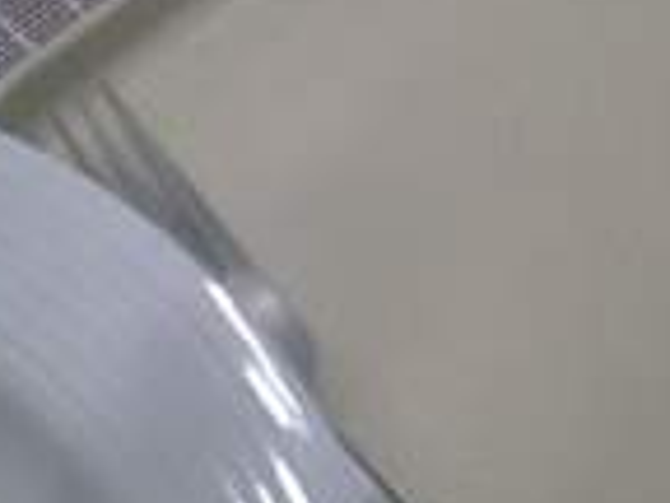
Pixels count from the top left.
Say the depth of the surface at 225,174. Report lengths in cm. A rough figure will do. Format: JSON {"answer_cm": 19}
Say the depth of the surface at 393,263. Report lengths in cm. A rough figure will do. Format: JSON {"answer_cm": 18}
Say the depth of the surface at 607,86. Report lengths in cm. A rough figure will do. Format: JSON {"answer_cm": 20}
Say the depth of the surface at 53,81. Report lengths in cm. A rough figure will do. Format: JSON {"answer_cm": 19}
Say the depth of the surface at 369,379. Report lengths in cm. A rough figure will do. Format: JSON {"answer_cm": 17}
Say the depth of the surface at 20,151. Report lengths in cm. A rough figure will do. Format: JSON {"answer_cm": 15}
